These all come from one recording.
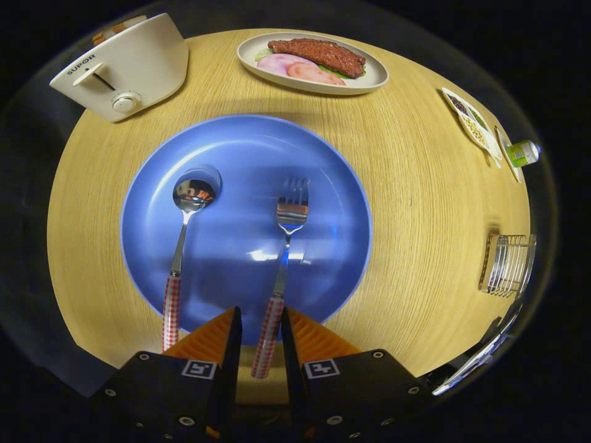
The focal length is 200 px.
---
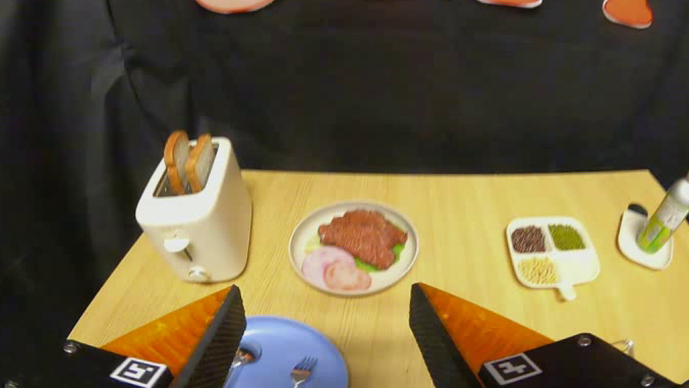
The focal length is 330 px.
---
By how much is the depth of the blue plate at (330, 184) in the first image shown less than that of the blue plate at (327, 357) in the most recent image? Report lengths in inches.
7.8 inches

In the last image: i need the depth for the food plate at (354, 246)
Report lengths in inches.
Around 20.6 inches

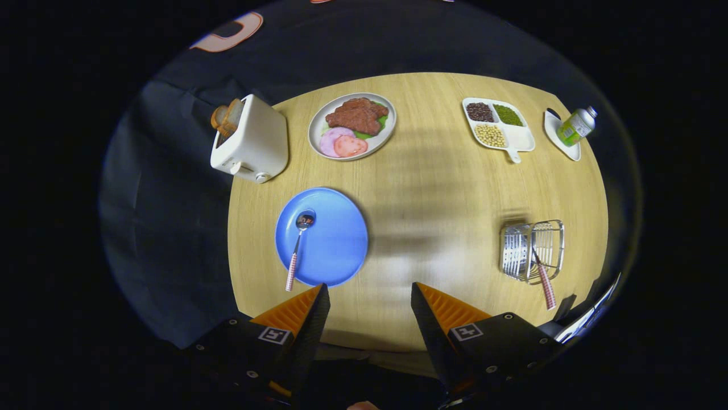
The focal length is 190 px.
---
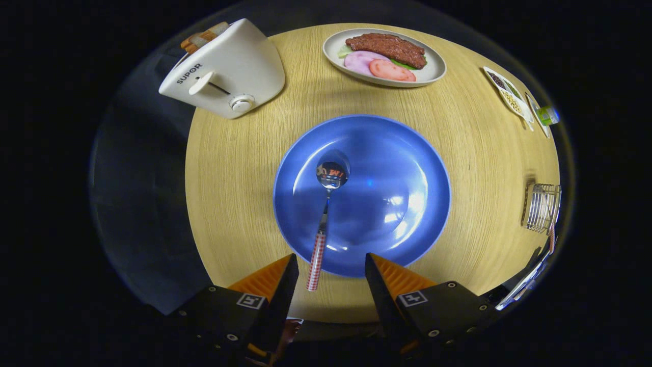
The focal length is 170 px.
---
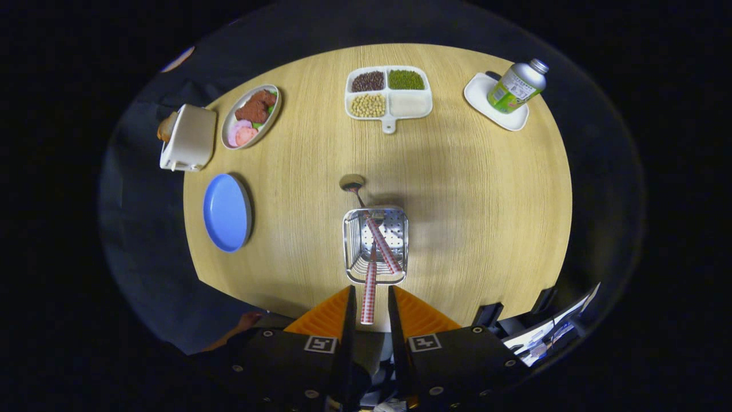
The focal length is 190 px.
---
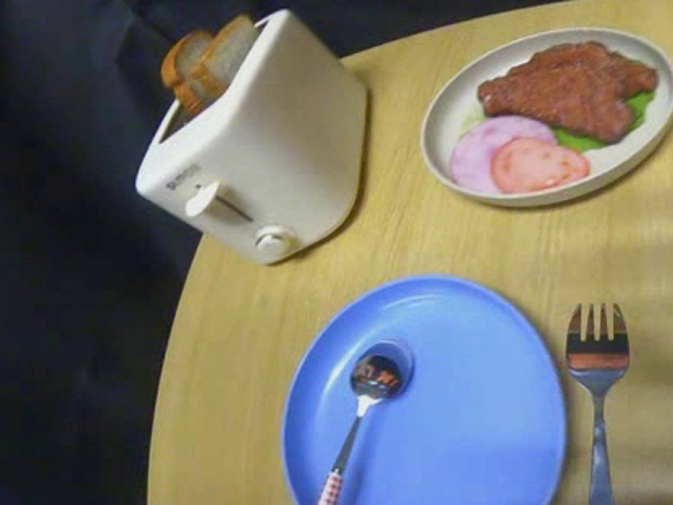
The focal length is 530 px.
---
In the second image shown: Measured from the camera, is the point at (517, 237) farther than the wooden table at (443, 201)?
Nope

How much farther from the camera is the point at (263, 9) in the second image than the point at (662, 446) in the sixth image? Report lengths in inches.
14.0 inches

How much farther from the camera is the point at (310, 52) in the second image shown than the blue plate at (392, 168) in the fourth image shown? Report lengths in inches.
17.1 inches

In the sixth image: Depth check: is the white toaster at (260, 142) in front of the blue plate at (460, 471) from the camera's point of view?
Nope

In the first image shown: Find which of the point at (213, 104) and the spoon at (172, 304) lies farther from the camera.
The point at (213, 104)

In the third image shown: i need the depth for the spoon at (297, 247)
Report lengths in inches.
Around 13.9 inches

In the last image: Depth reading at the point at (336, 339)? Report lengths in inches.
Around 14.8 inches

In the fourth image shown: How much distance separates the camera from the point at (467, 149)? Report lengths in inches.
Around 6.8 inches

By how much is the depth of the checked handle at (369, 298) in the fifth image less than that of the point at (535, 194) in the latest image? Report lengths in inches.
5.4 inches

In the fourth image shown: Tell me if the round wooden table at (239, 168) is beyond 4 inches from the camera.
Yep

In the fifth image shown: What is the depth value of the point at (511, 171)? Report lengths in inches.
Around 9.8 inches

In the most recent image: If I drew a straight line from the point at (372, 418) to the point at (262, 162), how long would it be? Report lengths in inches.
Around 8.8 inches

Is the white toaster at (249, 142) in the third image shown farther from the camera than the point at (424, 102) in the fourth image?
Yep

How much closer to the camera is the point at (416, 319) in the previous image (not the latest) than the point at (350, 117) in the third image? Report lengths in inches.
10.7 inches

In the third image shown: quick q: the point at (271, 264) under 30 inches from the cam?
Yep

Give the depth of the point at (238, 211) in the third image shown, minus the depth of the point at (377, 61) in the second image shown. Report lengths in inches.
-6.2 inches

